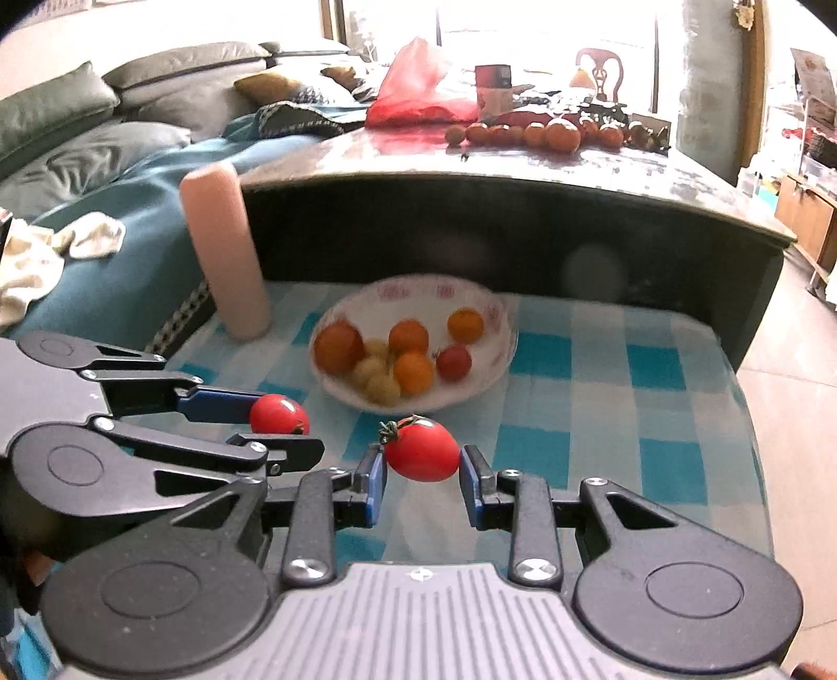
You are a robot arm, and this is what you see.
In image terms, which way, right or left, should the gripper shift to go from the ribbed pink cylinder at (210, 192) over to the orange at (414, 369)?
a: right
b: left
a: right
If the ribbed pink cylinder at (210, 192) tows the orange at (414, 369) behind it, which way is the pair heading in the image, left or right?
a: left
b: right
a: left
